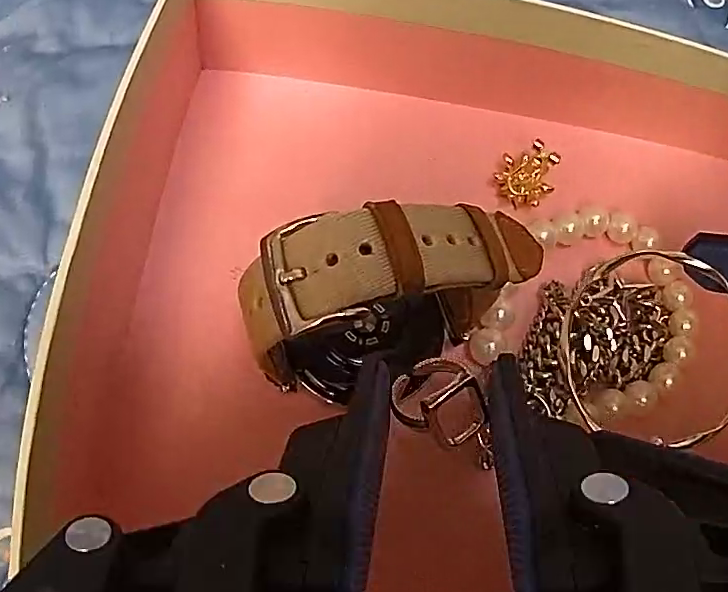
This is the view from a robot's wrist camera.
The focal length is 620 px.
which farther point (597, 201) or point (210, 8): point (597, 201)
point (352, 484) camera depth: 3.4 inches
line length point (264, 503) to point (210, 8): 5.2 inches
